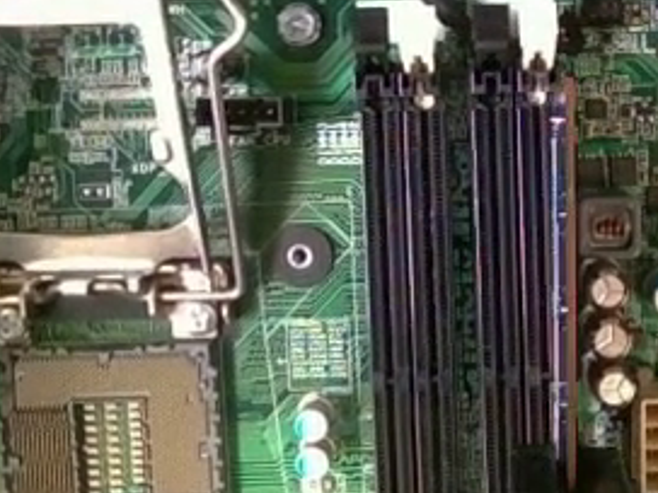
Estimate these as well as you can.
depth of point [627, 250]
The camera is 16.9 cm from point [627, 250].
Which is the more faraway one, point [373, 431] or point [552, 54]?
Point [373, 431] is deeper.
Depth estimate for point [160, 426], please.
It's about 19.2 cm away.
Could you work out the distance between point [310, 267] and point [552, 54]?
Just about 6.1 cm.
Depth to point [342, 349], please.
I'd estimate 18.7 cm.
I want to know how far point [52, 368] is from the camera.
Depth: 19.3 cm.
Can you estimate how far point [373, 431] is from point [342, 349]?
Roughly 1.7 cm.
